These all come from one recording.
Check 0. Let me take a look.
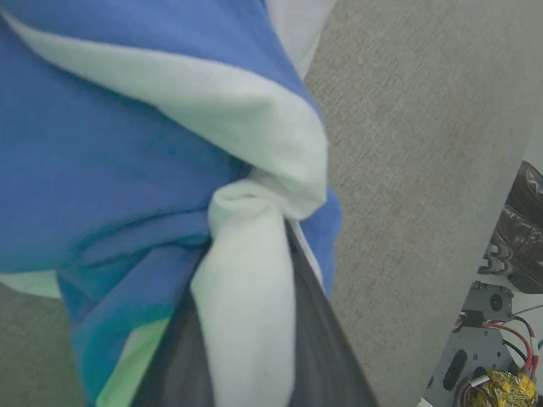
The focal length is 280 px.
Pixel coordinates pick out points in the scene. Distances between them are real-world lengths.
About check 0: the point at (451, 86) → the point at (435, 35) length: 3 cm.
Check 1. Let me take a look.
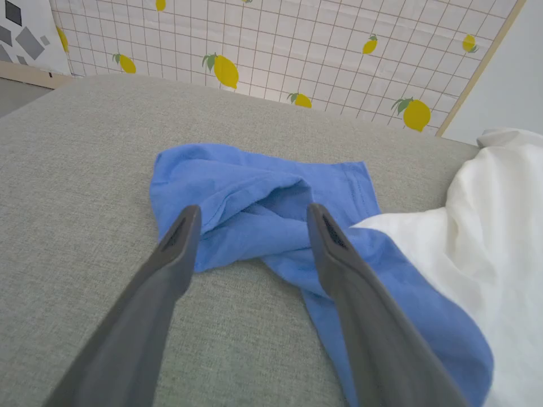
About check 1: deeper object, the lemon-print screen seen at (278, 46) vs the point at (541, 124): The point at (541, 124).
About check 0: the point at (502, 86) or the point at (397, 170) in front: The point at (397, 170).
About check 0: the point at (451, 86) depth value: 17 cm.
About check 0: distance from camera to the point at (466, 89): 18 cm.
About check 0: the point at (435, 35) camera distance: 17 cm.
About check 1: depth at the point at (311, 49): 77 cm.
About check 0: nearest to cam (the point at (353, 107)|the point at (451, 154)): The point at (353, 107).
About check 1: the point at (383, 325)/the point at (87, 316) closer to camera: The point at (383, 325).
